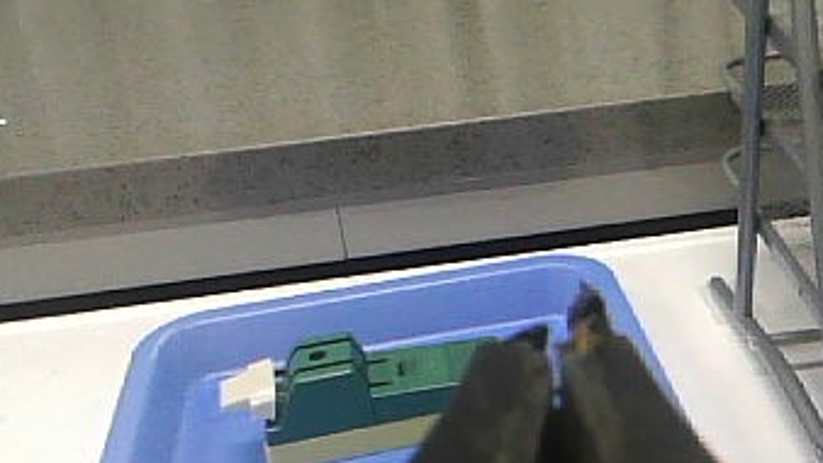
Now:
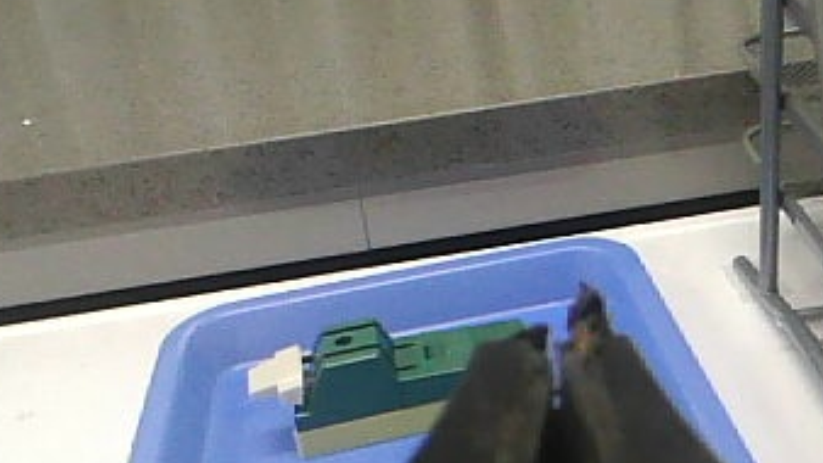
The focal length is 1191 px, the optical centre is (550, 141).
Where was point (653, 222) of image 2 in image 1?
[631, 240]
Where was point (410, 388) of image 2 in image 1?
[383, 404]
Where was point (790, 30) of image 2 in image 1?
[771, 54]
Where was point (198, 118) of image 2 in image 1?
[176, 122]
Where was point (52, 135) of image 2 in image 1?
[28, 135]
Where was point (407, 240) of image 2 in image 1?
[385, 250]
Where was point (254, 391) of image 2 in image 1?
[226, 403]
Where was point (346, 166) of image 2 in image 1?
[325, 176]
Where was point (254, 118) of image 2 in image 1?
[233, 124]
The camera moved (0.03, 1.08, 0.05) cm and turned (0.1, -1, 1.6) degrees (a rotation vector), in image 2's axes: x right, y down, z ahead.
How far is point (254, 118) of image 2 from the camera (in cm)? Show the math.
In image 1: (233, 124)
Lens distortion: small
Corrected for the turn = (233, 124) rotated by (-0.1, 1, -1.6) degrees = (255, 135)
Shift in y = 135 - 118 = 17 px
Pixels from centre = 135 - 141 = -6 px
Depth = (focal length * move down - pixels from centre * move ahead) / shift = (1191 * 1.08 - (-6) * 0.05) / 17 = (1286.28 - (-0.3)) / 17 = 1286.58 / 17 = 75.7 cm
